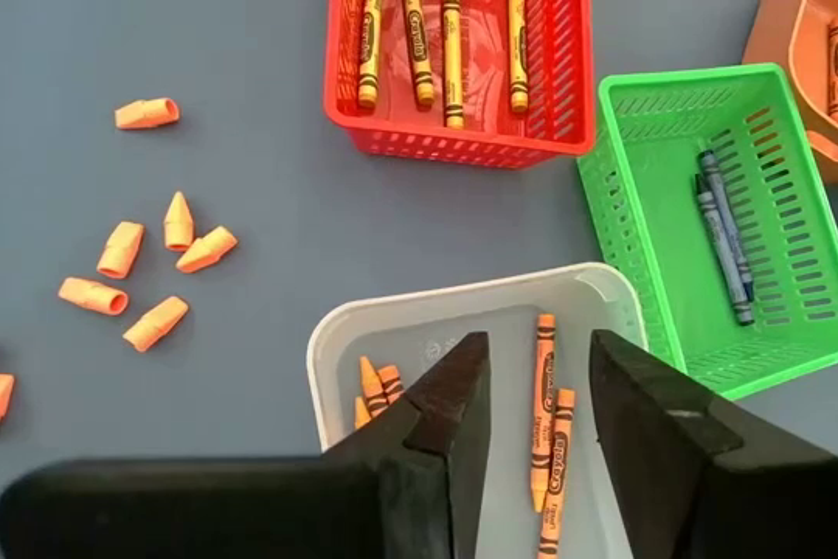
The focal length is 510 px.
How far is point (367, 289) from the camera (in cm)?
23.8
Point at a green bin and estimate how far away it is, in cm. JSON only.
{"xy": [674, 114], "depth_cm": 26.8}
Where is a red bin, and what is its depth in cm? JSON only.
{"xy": [509, 140], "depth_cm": 20.8}
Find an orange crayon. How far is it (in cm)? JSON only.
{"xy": [550, 536], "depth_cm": 23.2}
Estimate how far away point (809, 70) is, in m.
0.339
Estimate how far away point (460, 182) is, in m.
0.260
